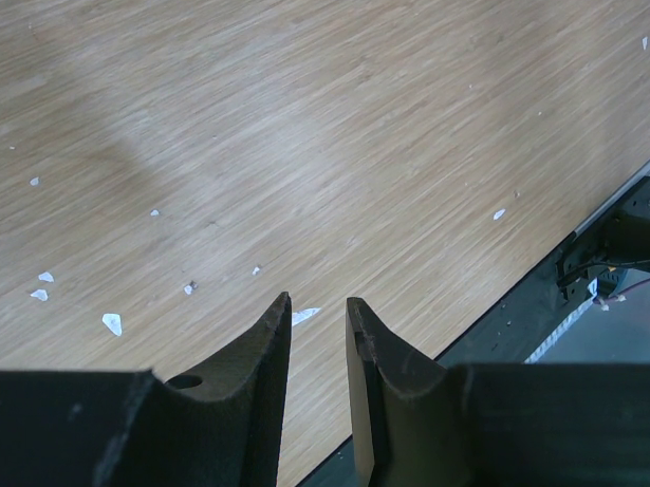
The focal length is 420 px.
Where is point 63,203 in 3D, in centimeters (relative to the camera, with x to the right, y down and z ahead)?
(-13.9, -2.1, 22.1)

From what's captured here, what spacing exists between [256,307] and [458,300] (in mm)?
213

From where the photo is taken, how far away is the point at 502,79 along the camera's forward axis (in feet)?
1.19

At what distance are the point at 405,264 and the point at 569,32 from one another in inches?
10.83

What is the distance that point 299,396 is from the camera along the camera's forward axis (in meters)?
0.34

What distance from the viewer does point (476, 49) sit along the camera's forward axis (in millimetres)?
338

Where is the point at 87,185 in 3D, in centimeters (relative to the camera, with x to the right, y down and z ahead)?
(-12.8, -3.1, 22.4)

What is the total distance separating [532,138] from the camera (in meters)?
0.40

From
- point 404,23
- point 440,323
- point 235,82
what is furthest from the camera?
point 440,323

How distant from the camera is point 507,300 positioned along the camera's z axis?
0.45m

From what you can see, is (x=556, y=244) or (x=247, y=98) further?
(x=556, y=244)

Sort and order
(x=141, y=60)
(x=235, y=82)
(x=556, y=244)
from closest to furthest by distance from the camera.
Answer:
(x=141, y=60) → (x=235, y=82) → (x=556, y=244)

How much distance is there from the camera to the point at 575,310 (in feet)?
1.73

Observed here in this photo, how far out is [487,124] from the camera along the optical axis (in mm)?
366

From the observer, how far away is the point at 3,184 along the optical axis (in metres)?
0.21

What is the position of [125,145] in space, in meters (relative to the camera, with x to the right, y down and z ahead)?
(-0.110, -0.054, 0.229)

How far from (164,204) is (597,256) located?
0.51 metres

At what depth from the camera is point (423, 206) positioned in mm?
352

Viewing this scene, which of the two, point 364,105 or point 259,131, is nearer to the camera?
point 259,131

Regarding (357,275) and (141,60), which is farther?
(357,275)

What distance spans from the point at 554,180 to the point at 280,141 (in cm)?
32.0

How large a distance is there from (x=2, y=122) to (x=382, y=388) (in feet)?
0.74

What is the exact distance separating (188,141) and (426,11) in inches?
7.86
